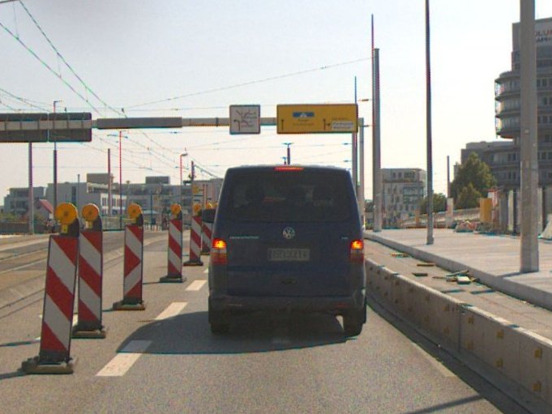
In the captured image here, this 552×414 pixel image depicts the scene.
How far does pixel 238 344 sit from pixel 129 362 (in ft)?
6.77

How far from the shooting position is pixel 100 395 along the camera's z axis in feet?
34.9

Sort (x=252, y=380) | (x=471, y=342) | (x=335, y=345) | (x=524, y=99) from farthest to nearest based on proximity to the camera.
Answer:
(x=524, y=99) → (x=335, y=345) → (x=471, y=342) → (x=252, y=380)

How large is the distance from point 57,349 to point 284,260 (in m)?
3.40

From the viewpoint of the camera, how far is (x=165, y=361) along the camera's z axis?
12.9 metres

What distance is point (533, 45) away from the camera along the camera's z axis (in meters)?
27.0

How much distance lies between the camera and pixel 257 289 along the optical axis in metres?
14.8

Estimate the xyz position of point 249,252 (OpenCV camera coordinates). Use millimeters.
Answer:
(-303, 486, 14849)

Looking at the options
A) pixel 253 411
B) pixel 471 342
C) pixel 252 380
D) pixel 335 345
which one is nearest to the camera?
pixel 253 411

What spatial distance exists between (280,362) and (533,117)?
50.3 ft

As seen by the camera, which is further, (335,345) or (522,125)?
(522,125)

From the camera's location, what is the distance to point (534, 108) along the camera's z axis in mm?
26944

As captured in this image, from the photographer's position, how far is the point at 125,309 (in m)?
19.2

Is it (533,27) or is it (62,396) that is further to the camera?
(533,27)

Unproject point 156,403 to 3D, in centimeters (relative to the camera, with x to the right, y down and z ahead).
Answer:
(-93, 146, 1023)

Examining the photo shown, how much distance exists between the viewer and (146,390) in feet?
35.9

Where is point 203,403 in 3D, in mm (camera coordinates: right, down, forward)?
(-566, 1460, 10225)

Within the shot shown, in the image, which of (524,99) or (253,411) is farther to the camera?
(524,99)

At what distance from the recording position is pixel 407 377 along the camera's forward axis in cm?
1179

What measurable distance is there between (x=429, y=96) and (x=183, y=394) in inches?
1389

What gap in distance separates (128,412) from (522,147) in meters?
18.5

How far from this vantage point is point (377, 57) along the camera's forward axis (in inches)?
2855

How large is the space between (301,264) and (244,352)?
1.46 m
